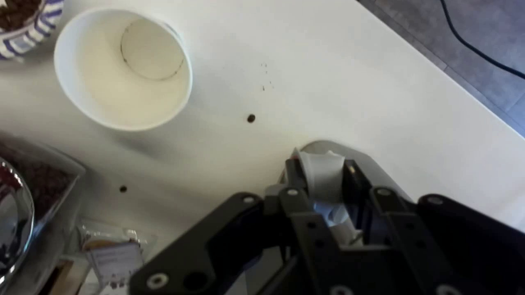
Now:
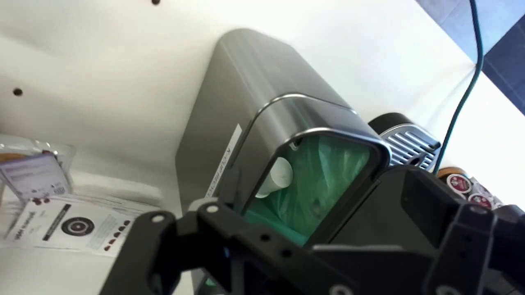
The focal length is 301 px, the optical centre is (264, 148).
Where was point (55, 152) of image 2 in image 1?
[139, 240]
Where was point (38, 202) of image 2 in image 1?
[114, 286]
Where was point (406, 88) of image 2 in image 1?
[488, 197]
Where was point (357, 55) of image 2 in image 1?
[435, 165]
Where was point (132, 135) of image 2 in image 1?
hidden
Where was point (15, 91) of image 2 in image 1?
[121, 189]
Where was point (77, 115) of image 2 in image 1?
[165, 209]
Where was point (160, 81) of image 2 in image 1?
[242, 183]
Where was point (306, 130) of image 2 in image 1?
hidden
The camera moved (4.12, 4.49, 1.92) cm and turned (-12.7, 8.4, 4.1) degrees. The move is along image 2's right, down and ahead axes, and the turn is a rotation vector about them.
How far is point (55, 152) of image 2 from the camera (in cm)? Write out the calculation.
Match in image 1: (139, 240)
Lens distortion: small
Corrected for the turn = (139, 240) rotated by (12.7, -8.4, -4.1) degrees = (96, 185)
Shift in x = 96 - 55 = 41 px
Pixels from centre = 96 - 264 = -168 px
Depth = (focal length * move right - pixels from centre * move ahead) / shift = (301 * 4.12 - (-168) * 1.92) / 41 = (1240.12 - (-322.56)) / 41 = 1562.68 / 41 = 38.1 cm
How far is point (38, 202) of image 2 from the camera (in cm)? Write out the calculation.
Match in image 1: (114, 286)
Lens distortion: small
Corrected for the turn = (114, 286) rotated by (12.7, -8.4, -4.1) degrees = (77, 231)
Shift in x = 77 - 38 = 39 px
Pixels from centre = 77 - 264 = -187 px
Depth = (focal length * move right - pixels from centre * move ahead) / shift = (301 * 4.12 - (-187) * 1.92) / 39 = (1240.12 - (-359.04)) / 39 = 1599.16 / 39 = 41.0 cm
